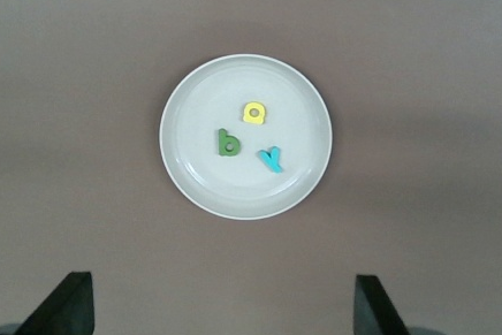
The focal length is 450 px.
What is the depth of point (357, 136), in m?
0.537
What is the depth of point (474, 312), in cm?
59.1
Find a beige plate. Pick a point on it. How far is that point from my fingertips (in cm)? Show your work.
Where the fingertips would meet: at (227, 284), depth ≈ 16.4 cm
Beige plate: at (232, 196), depth ≈ 54.7 cm
Forward = object depth - fingertip depth = 54.7 - 16.4 = 38.3 cm
Right of the fingertips ≈ -2.0 cm
Down from the fingertips ≈ 3.0 cm
Total distance = √(forward² + right² + down²) = √(38.3² + (-2.0)² + 3.0²) = 38.5 cm
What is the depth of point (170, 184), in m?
0.555
